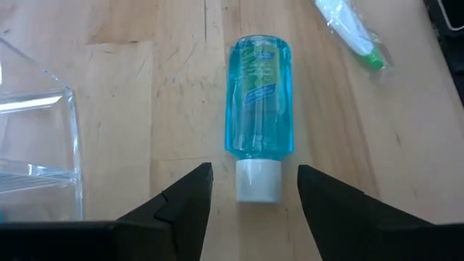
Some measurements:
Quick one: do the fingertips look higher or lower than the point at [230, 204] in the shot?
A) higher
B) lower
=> A
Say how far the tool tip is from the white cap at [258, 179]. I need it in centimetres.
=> 0.6cm.
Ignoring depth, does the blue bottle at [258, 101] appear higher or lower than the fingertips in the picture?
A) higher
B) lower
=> A
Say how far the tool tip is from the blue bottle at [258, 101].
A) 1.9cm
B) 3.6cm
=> B
